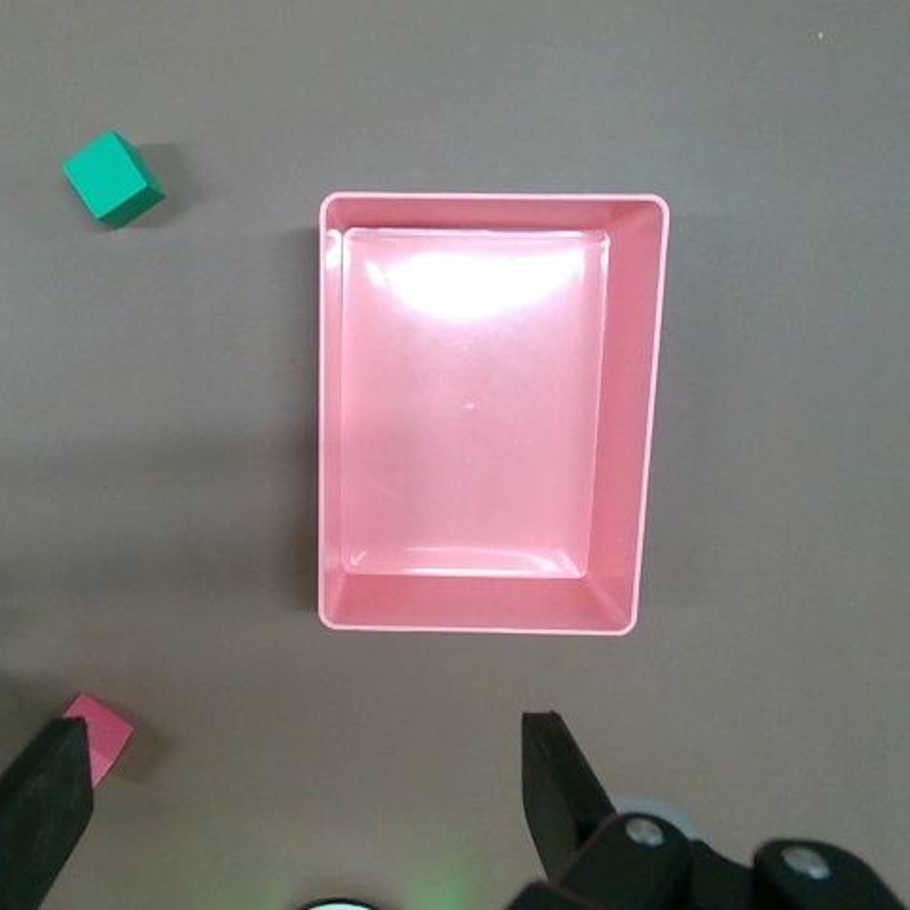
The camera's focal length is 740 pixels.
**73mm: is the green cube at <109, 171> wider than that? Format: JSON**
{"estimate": false}

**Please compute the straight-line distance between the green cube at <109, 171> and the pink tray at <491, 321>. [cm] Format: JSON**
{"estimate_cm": 32.6}

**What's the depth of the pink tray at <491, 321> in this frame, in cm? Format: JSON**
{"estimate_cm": 61.6}

